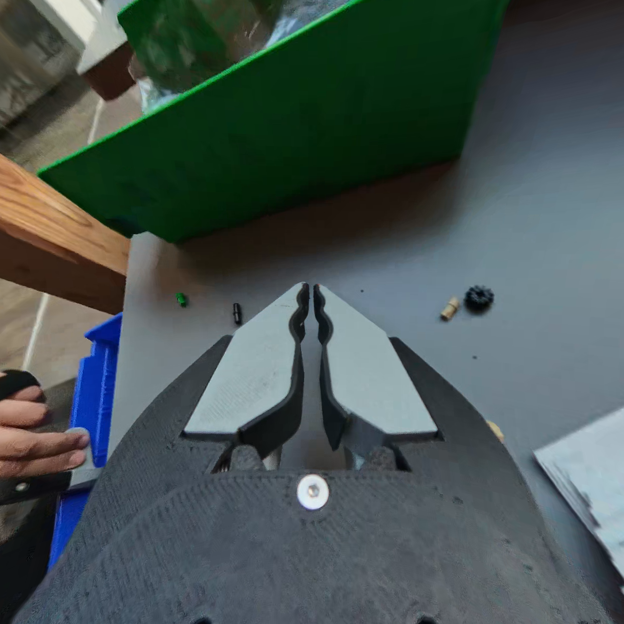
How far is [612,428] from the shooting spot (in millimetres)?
110

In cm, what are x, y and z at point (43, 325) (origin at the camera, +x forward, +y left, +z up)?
(163.8, 168.3, -8.2)

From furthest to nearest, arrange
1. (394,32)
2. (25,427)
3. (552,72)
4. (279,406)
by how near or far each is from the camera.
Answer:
(25,427), (552,72), (394,32), (279,406)

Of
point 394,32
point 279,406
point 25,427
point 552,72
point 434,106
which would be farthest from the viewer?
point 25,427

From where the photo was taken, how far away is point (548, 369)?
125mm

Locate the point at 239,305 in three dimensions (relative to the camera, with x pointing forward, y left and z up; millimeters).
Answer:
(205, 57, 5)

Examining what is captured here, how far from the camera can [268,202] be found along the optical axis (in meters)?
0.215

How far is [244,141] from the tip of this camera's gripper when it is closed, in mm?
100

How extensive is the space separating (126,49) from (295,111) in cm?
29.5

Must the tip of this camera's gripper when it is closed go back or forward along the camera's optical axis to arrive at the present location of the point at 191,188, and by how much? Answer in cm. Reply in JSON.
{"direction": "forward", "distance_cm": 4.0}

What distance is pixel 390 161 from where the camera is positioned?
0.182 metres

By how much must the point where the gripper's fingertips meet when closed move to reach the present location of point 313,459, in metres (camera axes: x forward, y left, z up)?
(-0.005, -0.001, -0.097)

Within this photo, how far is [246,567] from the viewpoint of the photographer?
0.041 meters

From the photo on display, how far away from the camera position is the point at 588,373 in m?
0.119

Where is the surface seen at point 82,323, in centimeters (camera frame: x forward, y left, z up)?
(148.2, 130.0, -6.5)

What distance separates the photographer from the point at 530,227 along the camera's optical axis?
5.87 inches

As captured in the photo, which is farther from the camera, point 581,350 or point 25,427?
point 25,427

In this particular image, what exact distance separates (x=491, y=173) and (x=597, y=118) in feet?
0.205

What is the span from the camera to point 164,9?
0.789 ft

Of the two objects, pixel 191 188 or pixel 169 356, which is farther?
pixel 169 356

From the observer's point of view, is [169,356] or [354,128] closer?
[354,128]

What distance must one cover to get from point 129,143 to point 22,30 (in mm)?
4819

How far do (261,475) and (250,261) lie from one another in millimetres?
186

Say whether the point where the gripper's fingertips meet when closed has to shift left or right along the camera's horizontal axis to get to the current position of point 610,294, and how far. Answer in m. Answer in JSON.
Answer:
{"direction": "right", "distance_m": 0.144}

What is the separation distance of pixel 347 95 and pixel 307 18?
6.01 inches

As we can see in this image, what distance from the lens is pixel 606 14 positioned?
0.179m

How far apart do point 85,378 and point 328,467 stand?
0.325 meters
